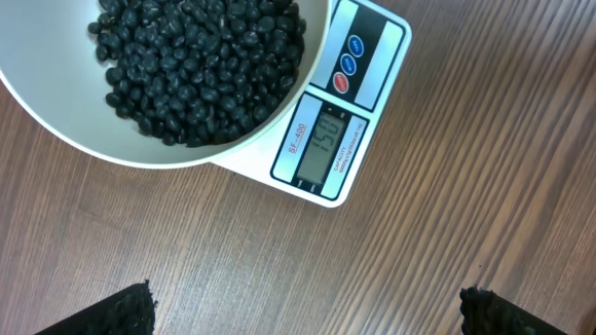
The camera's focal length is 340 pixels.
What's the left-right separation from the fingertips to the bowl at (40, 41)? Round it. The TCP must translate sideways to align with the bowl, by 15 centimeters left.
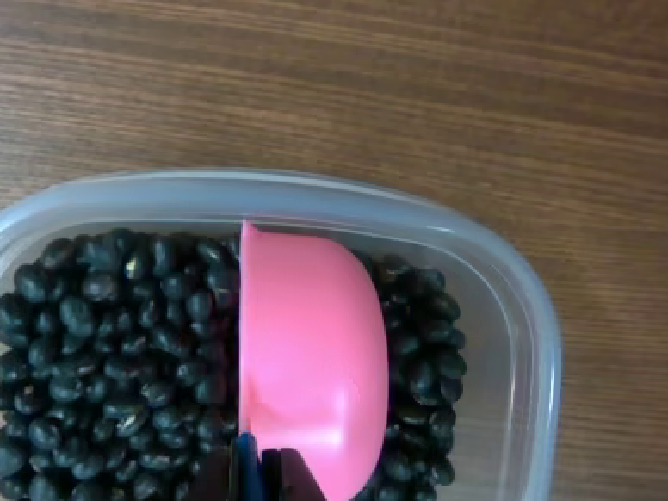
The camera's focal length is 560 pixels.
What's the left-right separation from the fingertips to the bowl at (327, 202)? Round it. The TCP must translate sideways to align with the bowl at (327, 202), by 2 centimeters right.
